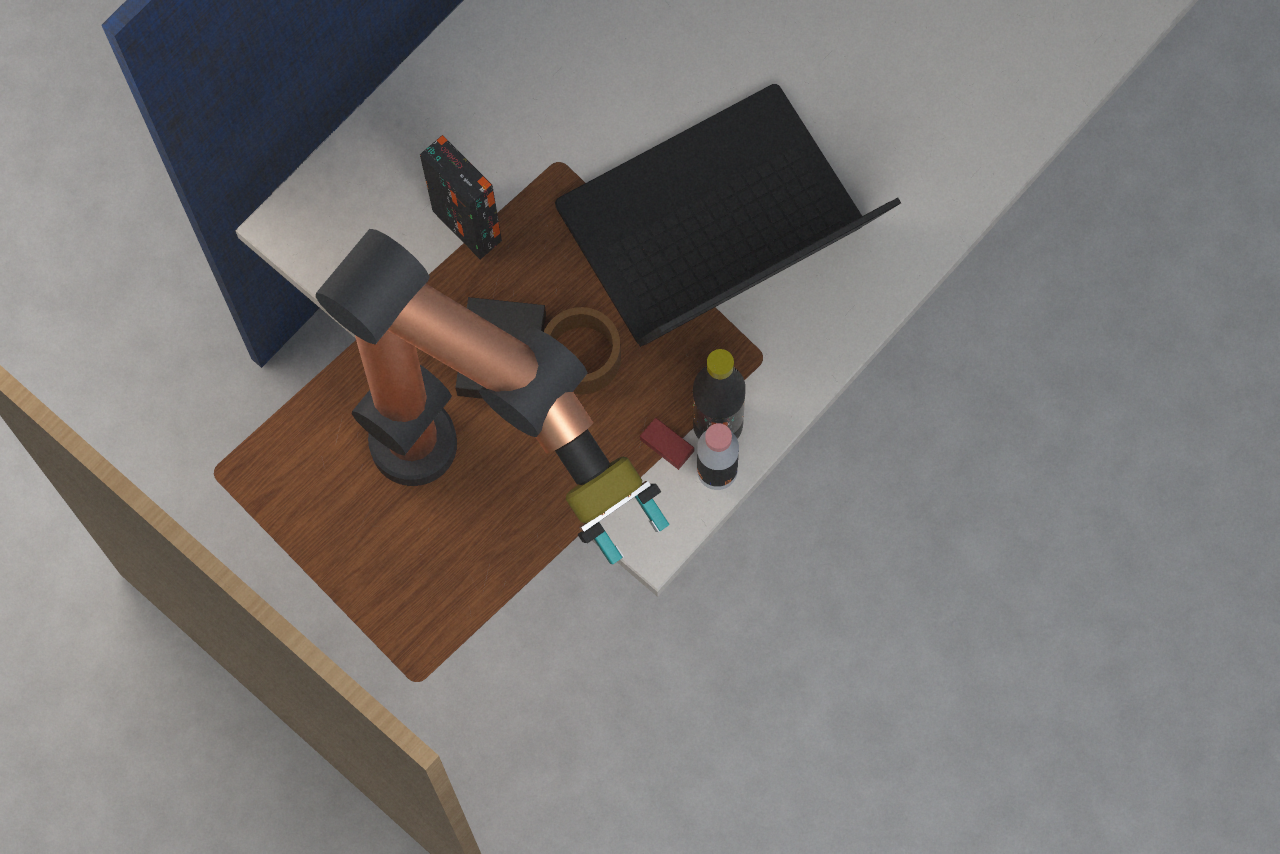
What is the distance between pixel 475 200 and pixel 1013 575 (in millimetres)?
1114

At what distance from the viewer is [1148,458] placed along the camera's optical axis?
4.074 meters

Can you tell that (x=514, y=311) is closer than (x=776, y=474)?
Yes

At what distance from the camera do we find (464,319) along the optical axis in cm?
291.6

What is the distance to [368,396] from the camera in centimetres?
323.8

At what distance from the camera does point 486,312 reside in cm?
342.5

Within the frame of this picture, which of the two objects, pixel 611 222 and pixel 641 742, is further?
pixel 641 742

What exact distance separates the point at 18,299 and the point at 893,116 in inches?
54.60

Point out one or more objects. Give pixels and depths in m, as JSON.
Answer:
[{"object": "bottle", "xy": [719, 395], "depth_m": 3.248}]

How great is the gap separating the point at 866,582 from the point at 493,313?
0.854 metres

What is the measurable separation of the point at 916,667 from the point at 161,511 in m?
1.345

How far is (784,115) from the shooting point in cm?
351.8

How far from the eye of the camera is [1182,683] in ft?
13.049

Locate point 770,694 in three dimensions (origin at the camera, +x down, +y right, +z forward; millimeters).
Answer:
(371, 181, 3981)

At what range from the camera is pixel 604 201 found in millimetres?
3488

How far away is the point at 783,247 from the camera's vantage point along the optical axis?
11.370 ft

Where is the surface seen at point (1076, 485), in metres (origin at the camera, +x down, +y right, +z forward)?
(0.083, 0.618, 4.064)
